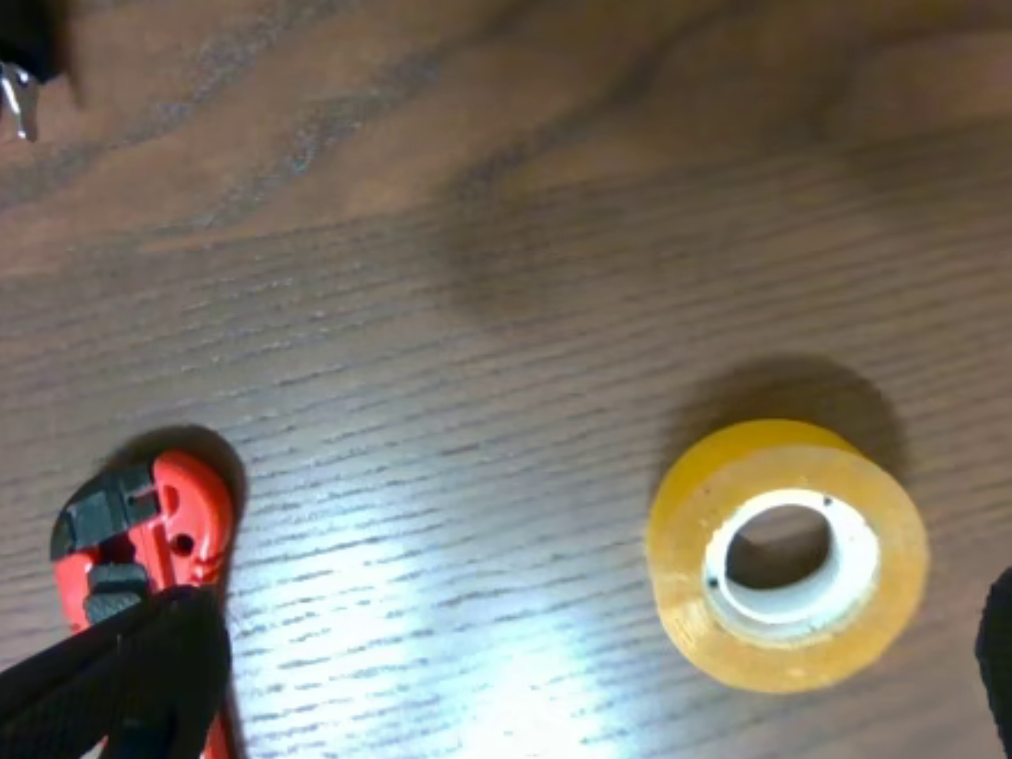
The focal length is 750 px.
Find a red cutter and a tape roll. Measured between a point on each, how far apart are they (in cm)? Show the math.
Red cutter: at (143, 527), depth ≈ 15.7 cm
Tape roll: at (783, 638), depth ≈ 15.7 cm
Difference in the image plane ≈ 13.7 cm
Depth difference = 15.7 - 15.7 = 0.0 cm
Distance = √(difference in the image plane² + depth difference²) = √(13.7² + 0.0²) = 13.7 cm
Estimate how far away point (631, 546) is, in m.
0.17
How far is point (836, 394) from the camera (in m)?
0.16
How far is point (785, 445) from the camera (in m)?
0.15
